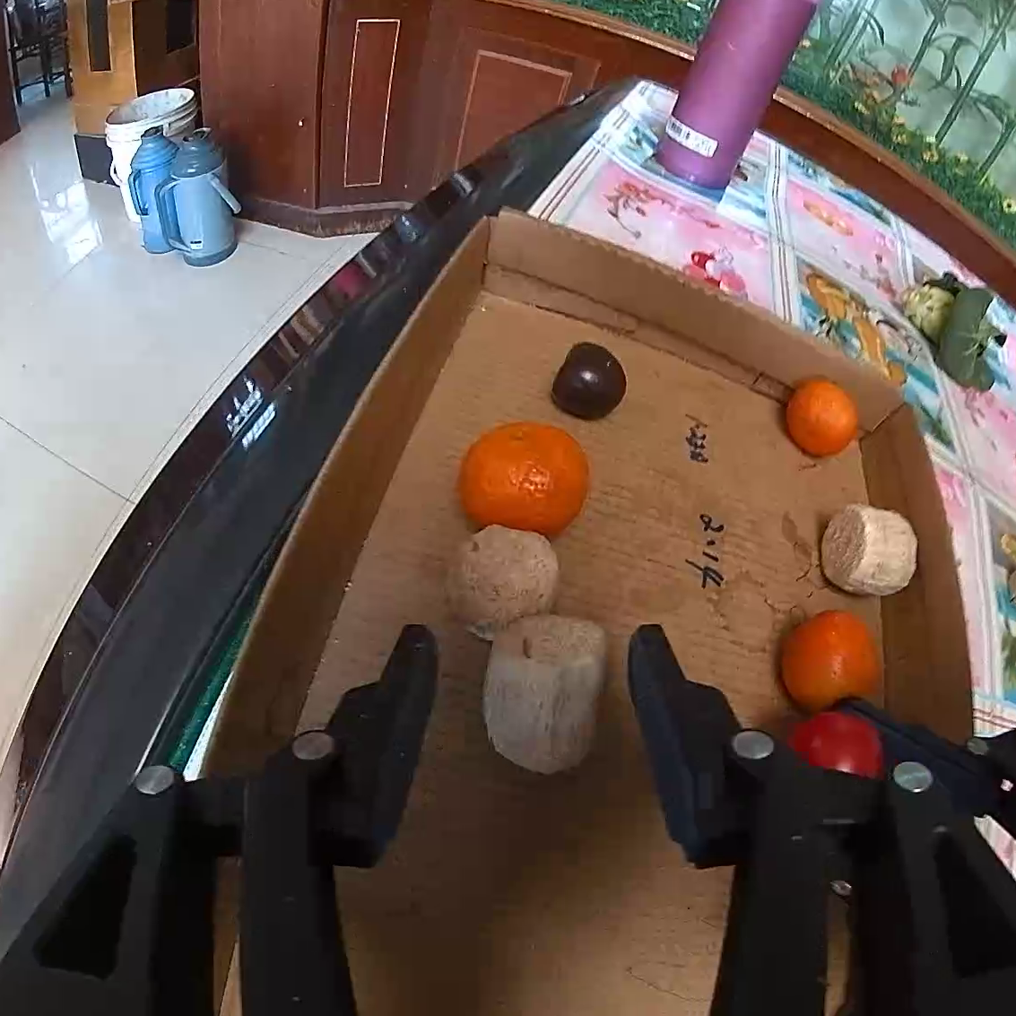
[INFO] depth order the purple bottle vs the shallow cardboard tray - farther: purple bottle
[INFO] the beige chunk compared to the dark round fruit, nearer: beige chunk
